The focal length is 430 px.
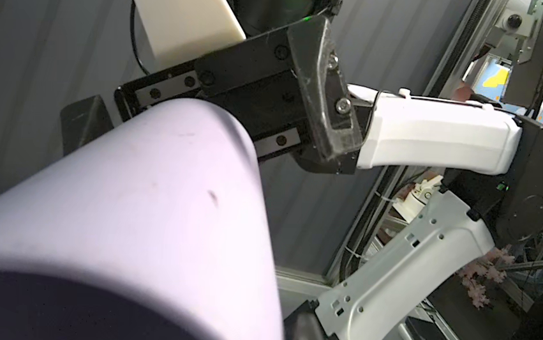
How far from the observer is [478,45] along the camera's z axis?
73.3 cm

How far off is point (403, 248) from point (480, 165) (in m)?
0.116

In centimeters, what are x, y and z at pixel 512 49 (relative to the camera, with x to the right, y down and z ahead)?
(44.8, -21.0, 76.1)

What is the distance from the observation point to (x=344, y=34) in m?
0.671

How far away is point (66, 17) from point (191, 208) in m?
0.553

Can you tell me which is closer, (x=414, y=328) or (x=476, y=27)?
(x=476, y=27)

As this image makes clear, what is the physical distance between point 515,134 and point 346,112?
275 millimetres

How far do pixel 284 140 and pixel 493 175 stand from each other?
291mm

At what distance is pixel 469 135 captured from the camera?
0.391m

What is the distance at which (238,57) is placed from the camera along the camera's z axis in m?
0.213

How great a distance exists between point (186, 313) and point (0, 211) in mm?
36

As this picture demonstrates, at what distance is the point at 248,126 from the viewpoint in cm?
24.1

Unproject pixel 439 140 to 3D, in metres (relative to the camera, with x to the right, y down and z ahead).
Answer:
(0.152, -0.026, 0.385)

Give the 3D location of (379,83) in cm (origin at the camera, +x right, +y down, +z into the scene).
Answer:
(18.9, -14.4, 73.3)

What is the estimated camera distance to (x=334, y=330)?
0.462m

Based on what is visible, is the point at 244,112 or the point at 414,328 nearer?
the point at 244,112

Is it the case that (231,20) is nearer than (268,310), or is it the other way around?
(268,310)

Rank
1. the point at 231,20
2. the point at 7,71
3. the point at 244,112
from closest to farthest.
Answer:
the point at 231,20 < the point at 244,112 < the point at 7,71

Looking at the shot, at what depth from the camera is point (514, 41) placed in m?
0.749

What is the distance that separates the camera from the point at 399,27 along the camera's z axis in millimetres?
695

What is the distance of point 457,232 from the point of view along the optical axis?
44.6 centimetres

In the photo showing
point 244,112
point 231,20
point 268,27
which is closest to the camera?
point 231,20

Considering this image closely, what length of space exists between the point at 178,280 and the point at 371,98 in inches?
12.79
